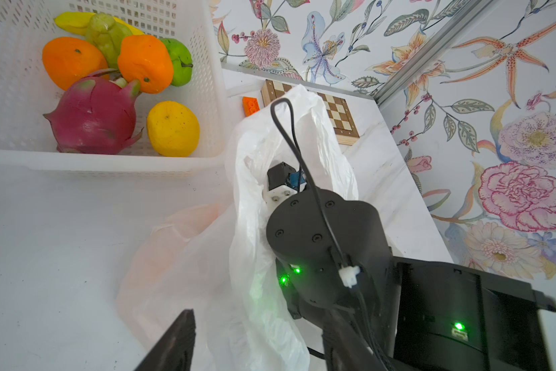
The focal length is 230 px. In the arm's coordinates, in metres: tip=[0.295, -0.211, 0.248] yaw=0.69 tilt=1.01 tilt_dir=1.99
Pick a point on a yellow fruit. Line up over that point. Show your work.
Yellow fruit: at (172, 121)
Where the gripper would land: (184, 324)
Offset right in the image ≈ -0.059 m
Offset up in the image ≈ 0.230 m
Image right, in the arm's axes = (cos(yaw), sin(yaw)) = (cos(0.69), sin(0.69)) = (0.771, 0.637)
Image up, in the arm's axes = (-sin(yaw), cos(yaw)) = (-0.637, 0.771)
Move = offset right × image right + offset up × image up = -0.059 × (0.771, 0.637) + 0.230 × (-0.637, 0.771) = (-0.192, 0.140) m
New position = tip + move = (0.295, -0.211) + (-0.192, 0.140) = (0.103, -0.071) m
Distance to move = √((-0.192)² + 0.140²) = 0.238 m
Lined up before moving (within 0.02 m)? 0.238 ≥ 0.02, so no
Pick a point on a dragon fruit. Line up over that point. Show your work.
Dragon fruit: at (92, 119)
Where the gripper would land: (184, 324)
Offset right in the image ≈ -0.143 m
Offset up in the image ≈ 0.198 m
Image right, in the arm's axes = (cos(yaw), sin(yaw)) = (cos(0.69), sin(0.69)) = (0.771, 0.637)
Image up, in the arm's axes = (-sin(yaw), cos(yaw)) = (-0.637, 0.771)
Move = offset right × image right + offset up × image up = -0.143 × (0.771, 0.637) + 0.198 × (-0.637, 0.771) = (-0.236, 0.062) m
New position = tip + move = (0.295, -0.211) + (-0.236, 0.062) = (0.059, -0.149) m
Distance to move = √((-0.236)² + 0.062²) = 0.244 m
Lined up before moving (within 0.02 m)? 0.244 ≥ 0.02, so no
